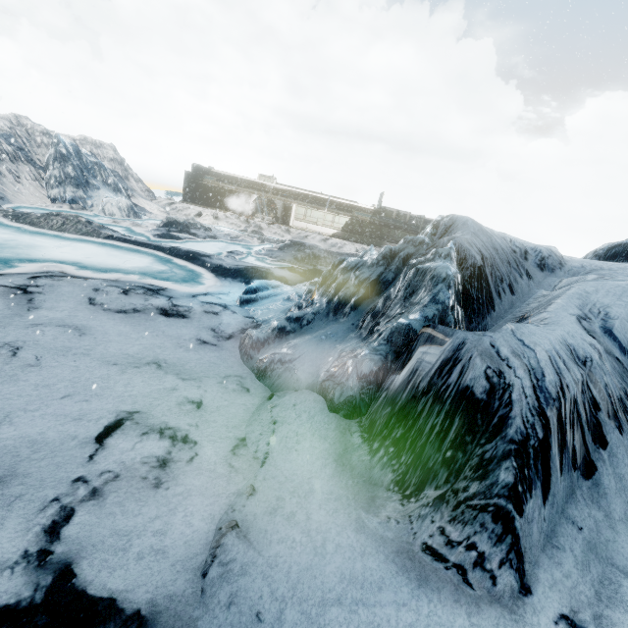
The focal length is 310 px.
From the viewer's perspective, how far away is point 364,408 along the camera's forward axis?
20.2ft

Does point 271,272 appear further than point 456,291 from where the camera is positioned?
Yes

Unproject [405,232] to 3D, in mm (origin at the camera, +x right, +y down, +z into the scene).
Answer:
(11523, -10291, 39438)

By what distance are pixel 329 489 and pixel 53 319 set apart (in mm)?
8773

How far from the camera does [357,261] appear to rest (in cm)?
960

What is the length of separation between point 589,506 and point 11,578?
254 inches

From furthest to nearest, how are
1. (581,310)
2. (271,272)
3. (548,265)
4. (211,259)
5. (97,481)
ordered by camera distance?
1. (211,259)
2. (271,272)
3. (548,265)
4. (581,310)
5. (97,481)

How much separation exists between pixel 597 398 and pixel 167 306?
437 inches

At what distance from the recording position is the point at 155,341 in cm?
885

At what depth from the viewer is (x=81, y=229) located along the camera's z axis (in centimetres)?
1847

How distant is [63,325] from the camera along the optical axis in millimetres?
8531

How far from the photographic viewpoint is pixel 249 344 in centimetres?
886

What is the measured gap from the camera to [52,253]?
15.1 metres

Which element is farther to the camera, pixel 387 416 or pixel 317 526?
pixel 387 416

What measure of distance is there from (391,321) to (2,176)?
31.1 meters

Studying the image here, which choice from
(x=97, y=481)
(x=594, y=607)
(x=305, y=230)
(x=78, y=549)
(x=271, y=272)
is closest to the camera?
(x=594, y=607)

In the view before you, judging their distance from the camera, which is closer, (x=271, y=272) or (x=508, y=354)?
(x=508, y=354)

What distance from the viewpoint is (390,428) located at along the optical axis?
17.0 ft

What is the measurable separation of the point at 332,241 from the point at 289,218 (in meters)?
7.25

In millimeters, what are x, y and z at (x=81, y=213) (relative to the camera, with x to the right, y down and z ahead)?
(-18049, -7823, 24422)

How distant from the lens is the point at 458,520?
3.75 m

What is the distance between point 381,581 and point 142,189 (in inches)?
1612

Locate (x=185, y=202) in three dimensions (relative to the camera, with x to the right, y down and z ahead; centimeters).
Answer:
(-1601, -1392, 3925)
